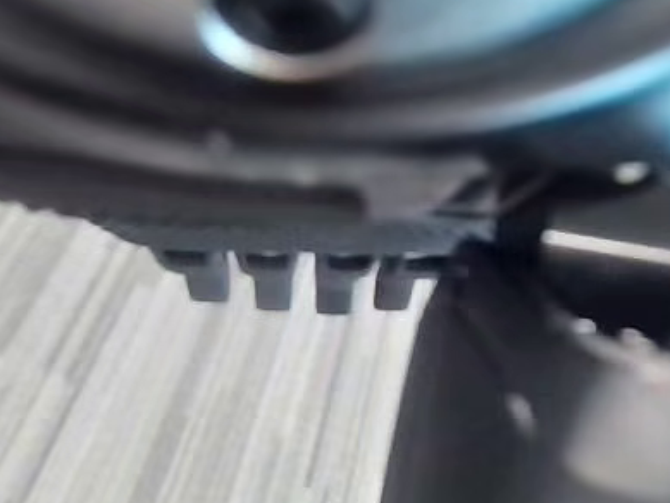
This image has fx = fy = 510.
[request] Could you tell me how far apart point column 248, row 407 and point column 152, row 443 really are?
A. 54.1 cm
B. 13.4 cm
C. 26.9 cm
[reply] B.
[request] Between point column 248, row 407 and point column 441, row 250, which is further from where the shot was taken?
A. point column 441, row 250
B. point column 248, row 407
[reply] B.
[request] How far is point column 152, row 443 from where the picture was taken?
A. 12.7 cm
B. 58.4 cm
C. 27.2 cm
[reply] B.
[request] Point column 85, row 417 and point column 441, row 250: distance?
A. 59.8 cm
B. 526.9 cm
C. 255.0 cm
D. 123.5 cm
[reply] A.
